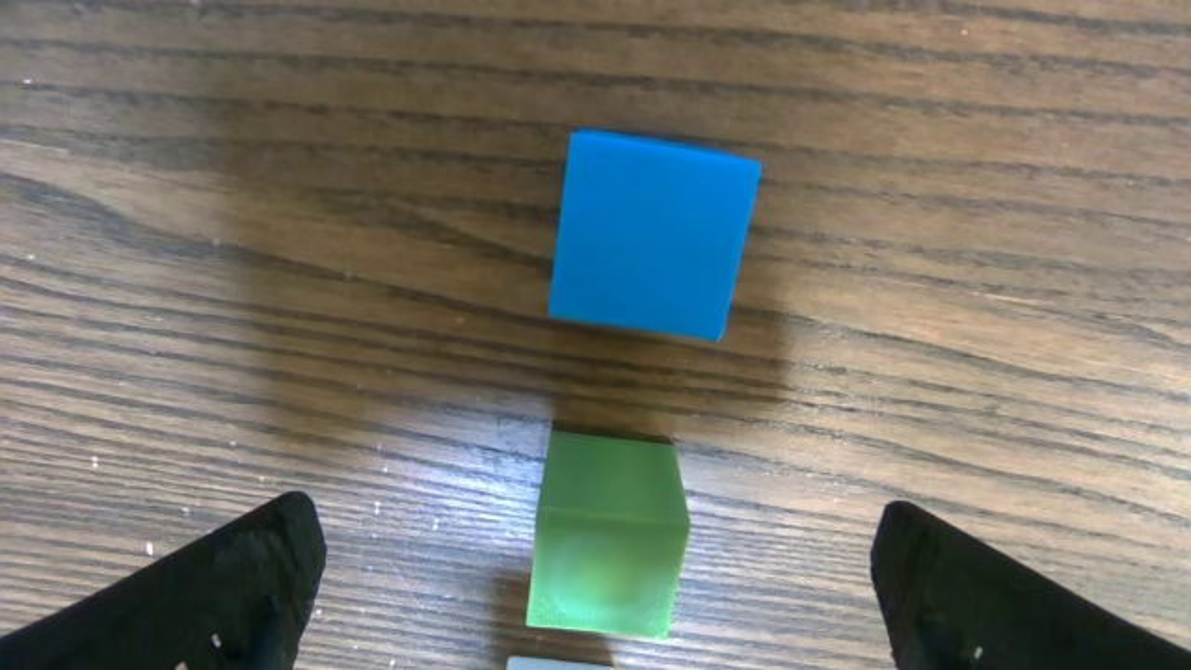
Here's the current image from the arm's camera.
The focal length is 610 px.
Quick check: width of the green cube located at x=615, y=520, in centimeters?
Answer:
about 2.5cm
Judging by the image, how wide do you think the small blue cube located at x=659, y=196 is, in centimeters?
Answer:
about 2.6cm
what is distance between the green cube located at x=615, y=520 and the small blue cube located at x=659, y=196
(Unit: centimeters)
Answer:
about 5.3cm
